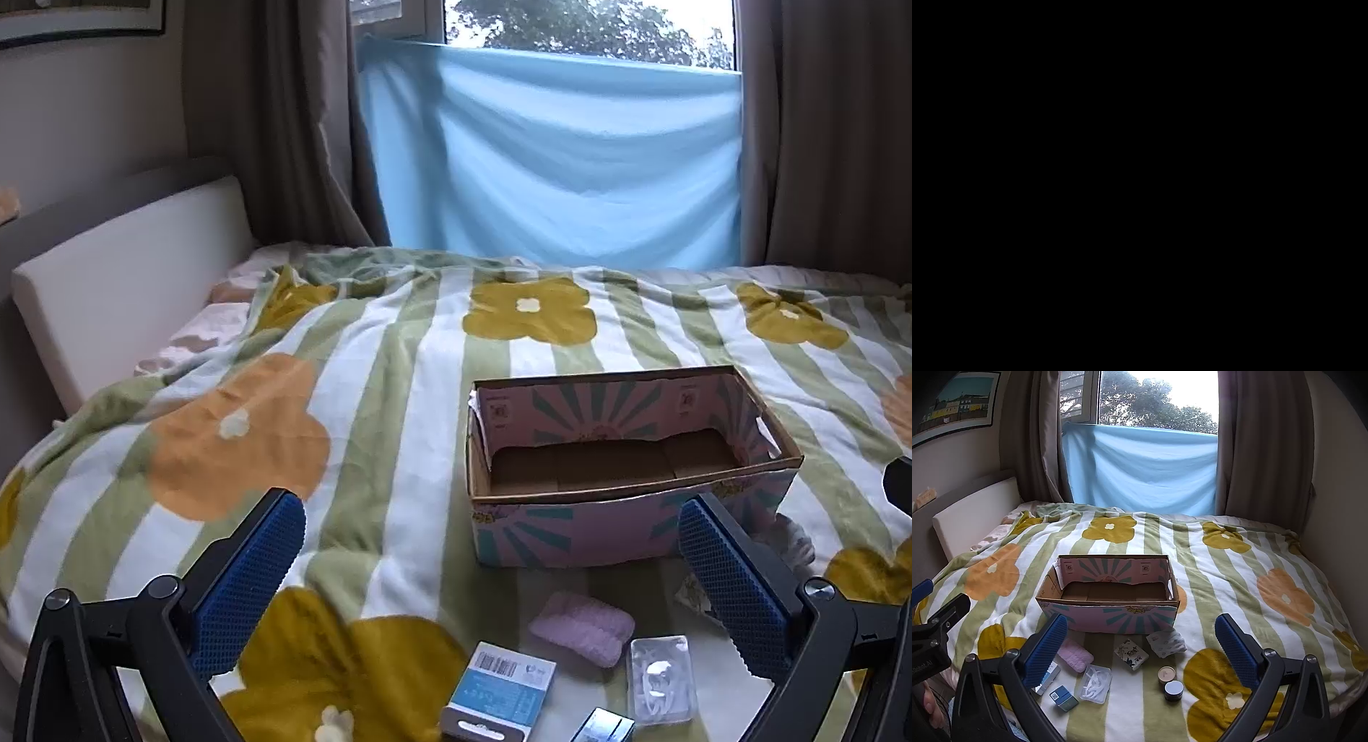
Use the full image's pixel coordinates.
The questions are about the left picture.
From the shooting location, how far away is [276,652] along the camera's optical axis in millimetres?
323

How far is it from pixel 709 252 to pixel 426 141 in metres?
0.823

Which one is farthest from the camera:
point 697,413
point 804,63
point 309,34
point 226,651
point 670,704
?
point 309,34

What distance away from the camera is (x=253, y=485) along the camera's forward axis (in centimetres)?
49.8

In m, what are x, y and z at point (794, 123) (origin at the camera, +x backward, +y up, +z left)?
(-0.700, 0.596, -0.777)

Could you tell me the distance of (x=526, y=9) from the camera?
2.865 feet

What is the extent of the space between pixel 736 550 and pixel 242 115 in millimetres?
1369

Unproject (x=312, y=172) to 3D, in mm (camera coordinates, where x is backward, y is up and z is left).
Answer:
(-1086, 535, 396)

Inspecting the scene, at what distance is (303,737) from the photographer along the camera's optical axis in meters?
0.254

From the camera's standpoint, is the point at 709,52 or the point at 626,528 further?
the point at 709,52

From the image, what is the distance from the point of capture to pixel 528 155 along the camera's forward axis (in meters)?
1.042

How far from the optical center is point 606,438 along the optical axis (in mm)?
470

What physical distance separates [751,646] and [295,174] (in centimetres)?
128.2

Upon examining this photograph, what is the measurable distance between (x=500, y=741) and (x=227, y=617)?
0.914 feet

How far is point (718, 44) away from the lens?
2.549 ft

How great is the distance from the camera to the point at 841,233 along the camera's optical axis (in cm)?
77.7

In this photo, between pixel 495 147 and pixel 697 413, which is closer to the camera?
pixel 697 413
